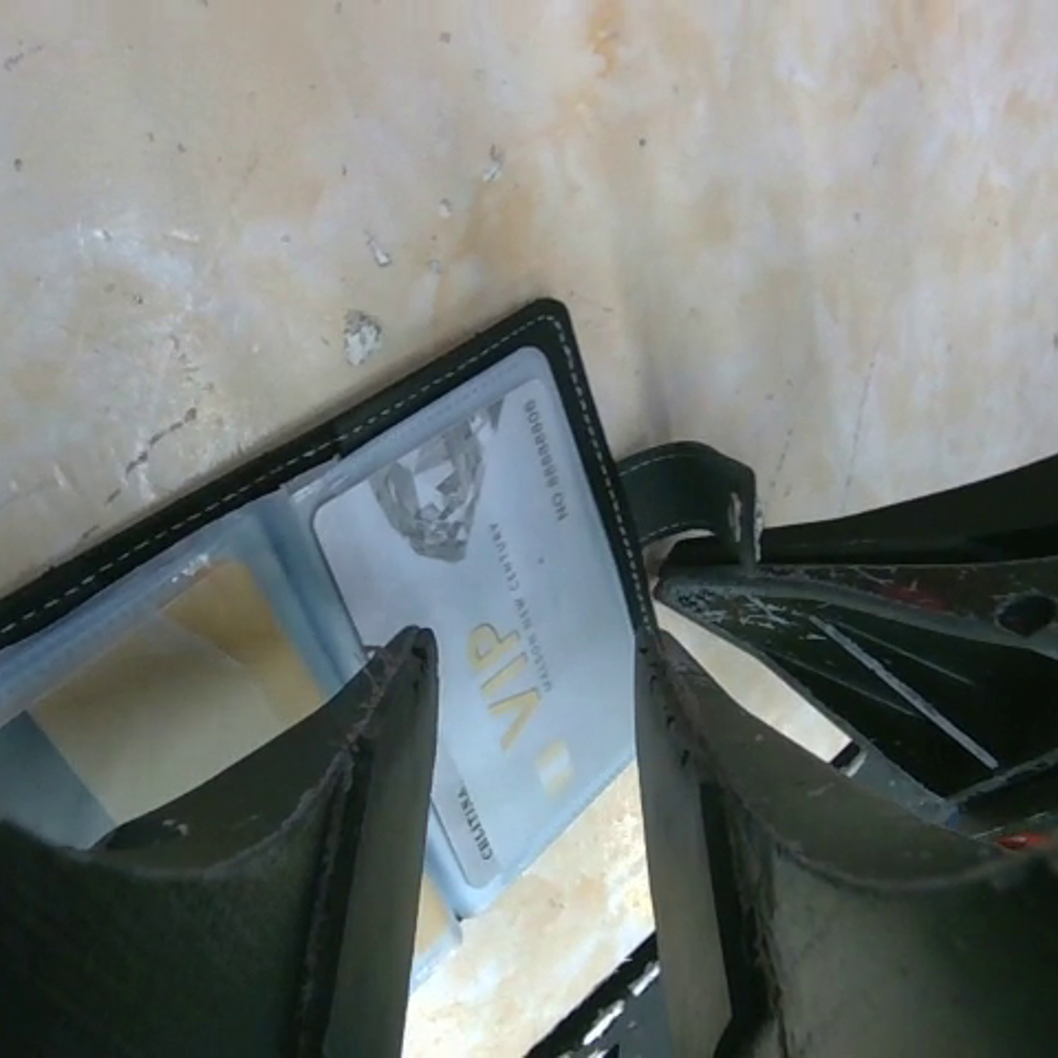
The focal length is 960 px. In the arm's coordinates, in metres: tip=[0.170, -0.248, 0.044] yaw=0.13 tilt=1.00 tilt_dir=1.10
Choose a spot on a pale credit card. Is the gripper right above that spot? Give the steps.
Pale credit card: at (461, 541)
Going straight down, the gripper lands at: (440, 627)
Gap right in the picture ≈ 0.004 m
Gap up in the picture ≈ 0.016 m
Picture right, in the arm's axes = (cos(yaw), sin(yaw)) = (cos(0.13), sin(0.13)) = (0.992, 0.130)
Picture up, in the arm's axes = (-sin(yaw), cos(yaw)) = (-0.130, 0.992)
Move = gap right · picture right + gap up · picture up = 0.004 · (0.992, 0.130) + 0.016 · (-0.130, 0.992) = (0.002, 0.016) m
New position = tip + move = (0.170, -0.248) + (0.002, 0.016) = (0.172, -0.232) m
Length of the move = √(0.002² + 0.016²) = 0.016 m
Lined up (within 0.02 m)? 0.016 < 0.02, so yes
